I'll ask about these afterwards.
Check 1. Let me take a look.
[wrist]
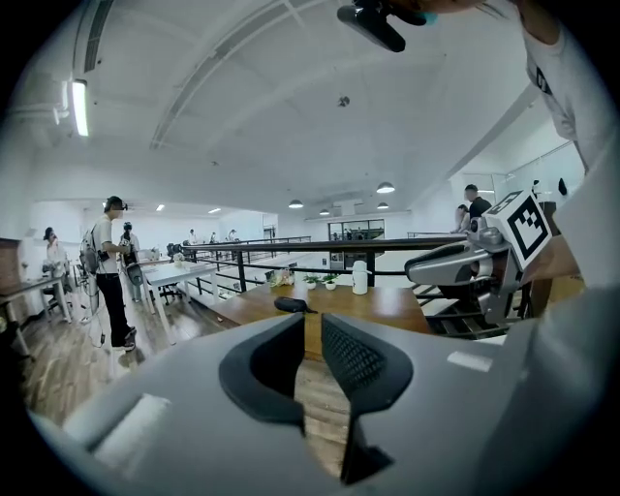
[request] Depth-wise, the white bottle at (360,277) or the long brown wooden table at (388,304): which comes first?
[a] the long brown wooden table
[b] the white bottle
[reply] [a] the long brown wooden table
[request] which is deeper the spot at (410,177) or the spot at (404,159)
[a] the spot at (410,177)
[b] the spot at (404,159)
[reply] [a] the spot at (410,177)
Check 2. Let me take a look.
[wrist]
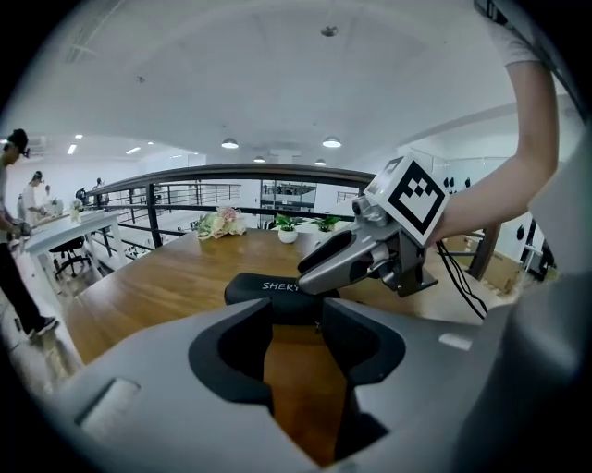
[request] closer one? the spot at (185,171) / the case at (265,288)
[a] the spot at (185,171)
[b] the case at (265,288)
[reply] [b] the case at (265,288)
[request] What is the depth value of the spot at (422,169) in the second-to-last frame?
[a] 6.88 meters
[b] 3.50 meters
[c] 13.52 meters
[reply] [b] 3.50 meters
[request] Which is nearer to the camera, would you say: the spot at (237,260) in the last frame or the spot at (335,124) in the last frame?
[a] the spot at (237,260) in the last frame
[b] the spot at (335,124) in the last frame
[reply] [a] the spot at (237,260) in the last frame
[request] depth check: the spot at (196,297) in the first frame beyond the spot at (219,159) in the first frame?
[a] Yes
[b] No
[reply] [b] No
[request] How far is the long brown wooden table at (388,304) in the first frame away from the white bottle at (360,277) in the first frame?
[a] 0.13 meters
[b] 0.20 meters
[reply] [b] 0.20 meters
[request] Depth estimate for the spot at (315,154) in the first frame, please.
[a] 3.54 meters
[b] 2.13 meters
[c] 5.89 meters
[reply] [a] 3.54 meters
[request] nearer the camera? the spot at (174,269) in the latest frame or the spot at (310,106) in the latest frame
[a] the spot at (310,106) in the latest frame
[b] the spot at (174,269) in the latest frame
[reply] [b] the spot at (174,269) in the latest frame
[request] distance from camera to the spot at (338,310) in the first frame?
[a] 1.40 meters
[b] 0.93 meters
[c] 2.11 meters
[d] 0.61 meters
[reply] [d] 0.61 meters
